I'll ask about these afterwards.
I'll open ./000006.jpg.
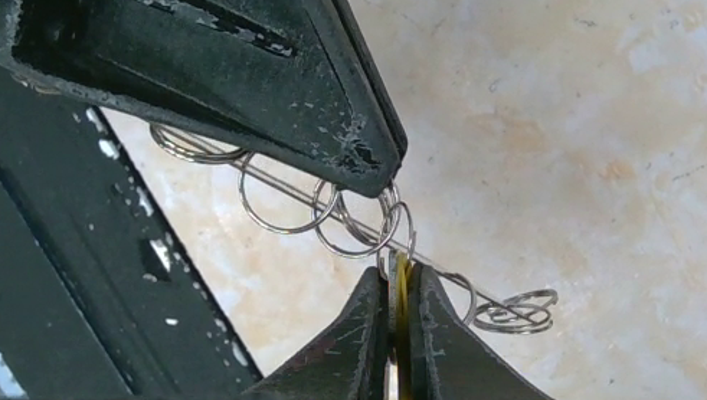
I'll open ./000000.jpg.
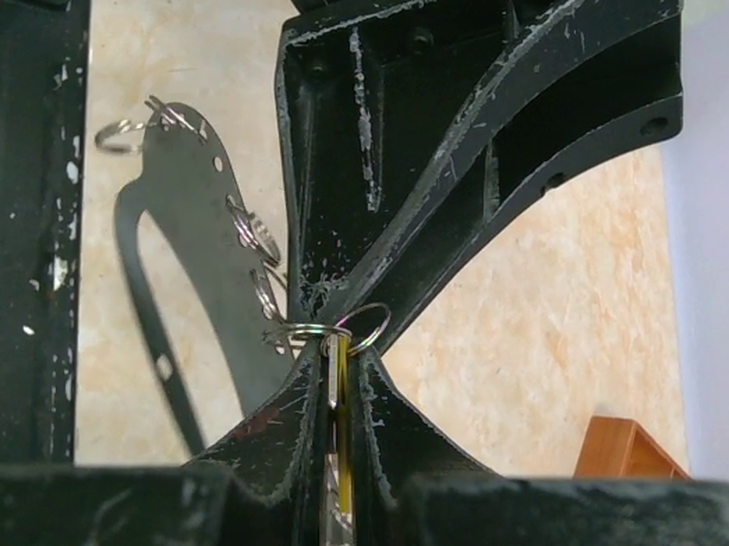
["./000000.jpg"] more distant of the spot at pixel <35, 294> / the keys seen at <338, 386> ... the spot at pixel <35, 294>
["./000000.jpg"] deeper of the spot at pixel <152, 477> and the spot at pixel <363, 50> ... the spot at pixel <363, 50>
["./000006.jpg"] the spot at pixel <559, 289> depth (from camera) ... 11.8 inches
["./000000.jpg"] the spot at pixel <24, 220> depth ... 13.1 inches
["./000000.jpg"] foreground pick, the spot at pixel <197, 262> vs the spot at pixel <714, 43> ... the spot at pixel <197, 262>
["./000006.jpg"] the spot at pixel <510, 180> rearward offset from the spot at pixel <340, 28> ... 6.7 inches
